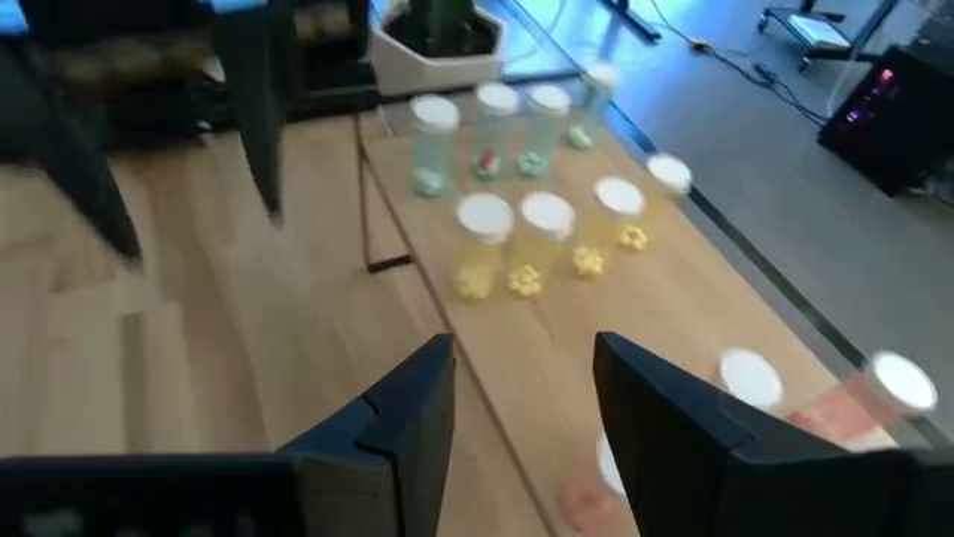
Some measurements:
In the gripper's forward direction, the gap from the tips to the pale blue white-capped bottle at (436, 112) measures 0.198 m.
Along the gripper's pointing direction, the white cap at (485, 215) lies ahead of the fingertips by 0.132 m.
The white cap at (485, 215) lies to the gripper's left.
Seen from the wrist camera, the pale blue white-capped bottle at (436, 112) is offset from the fingertips by 0.041 m left.
